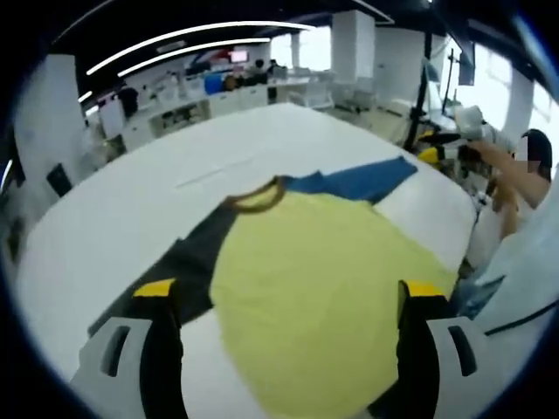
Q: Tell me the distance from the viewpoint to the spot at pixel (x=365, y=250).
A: 289 mm.
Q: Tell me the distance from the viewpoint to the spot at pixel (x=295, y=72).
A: 3579 mm.
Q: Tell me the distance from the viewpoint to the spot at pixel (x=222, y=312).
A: 212 mm.
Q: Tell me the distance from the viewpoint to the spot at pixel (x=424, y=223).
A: 328 mm.
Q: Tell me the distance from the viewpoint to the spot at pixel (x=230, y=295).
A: 233 mm.
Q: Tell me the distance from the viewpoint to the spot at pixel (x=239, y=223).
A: 341 mm.
